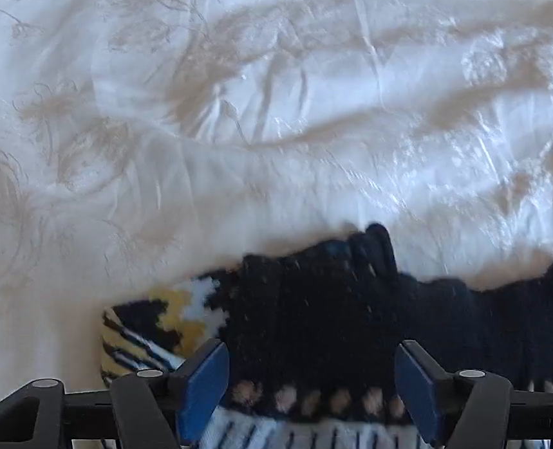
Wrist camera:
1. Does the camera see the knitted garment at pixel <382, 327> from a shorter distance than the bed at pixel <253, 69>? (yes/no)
Yes
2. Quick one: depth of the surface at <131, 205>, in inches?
11.3
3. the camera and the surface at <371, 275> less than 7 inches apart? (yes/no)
No
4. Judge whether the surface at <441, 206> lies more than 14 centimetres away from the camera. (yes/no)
Yes
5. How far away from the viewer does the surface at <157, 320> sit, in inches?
9.2
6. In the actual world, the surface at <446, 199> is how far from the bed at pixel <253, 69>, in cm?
17.6
